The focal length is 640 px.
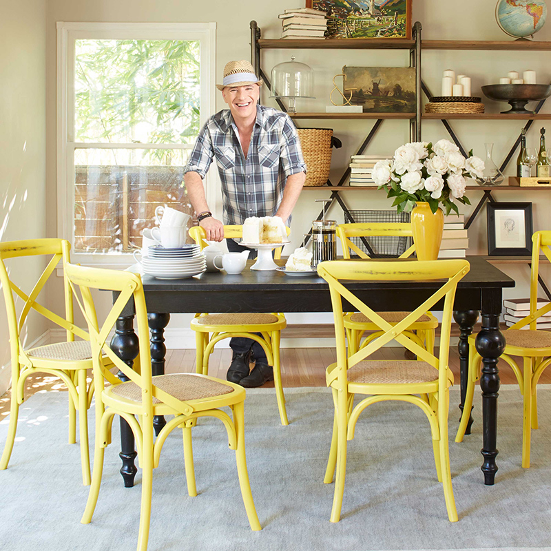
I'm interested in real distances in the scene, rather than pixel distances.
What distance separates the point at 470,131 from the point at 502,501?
2.88 m

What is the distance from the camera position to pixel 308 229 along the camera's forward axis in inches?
175

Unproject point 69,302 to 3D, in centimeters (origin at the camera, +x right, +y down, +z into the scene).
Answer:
(-86, 11, 269)

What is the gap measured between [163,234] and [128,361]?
0.46 metres

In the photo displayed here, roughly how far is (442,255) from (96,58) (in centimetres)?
265

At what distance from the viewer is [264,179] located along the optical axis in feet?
11.8

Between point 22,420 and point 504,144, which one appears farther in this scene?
point 504,144

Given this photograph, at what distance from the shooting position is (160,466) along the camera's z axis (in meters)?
2.50

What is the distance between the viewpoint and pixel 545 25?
435 cm

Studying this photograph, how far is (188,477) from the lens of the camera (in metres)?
2.24

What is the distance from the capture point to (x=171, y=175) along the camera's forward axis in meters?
4.46

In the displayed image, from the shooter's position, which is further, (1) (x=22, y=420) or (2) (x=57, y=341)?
(2) (x=57, y=341)

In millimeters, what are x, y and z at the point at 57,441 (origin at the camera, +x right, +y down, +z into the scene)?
(-929, 709, 2740)

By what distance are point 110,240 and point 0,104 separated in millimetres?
1270

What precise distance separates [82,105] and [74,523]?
3.11 meters

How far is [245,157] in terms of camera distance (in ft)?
11.8

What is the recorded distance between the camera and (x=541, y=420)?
2949mm

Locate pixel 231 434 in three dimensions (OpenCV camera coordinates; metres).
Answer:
(-0.13, 0.48, 1.95)

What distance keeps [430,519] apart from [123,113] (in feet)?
11.1

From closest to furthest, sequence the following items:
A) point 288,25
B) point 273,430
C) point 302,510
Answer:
point 302,510 → point 273,430 → point 288,25

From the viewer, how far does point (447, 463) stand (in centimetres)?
204

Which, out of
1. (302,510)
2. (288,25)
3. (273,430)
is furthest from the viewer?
(288,25)
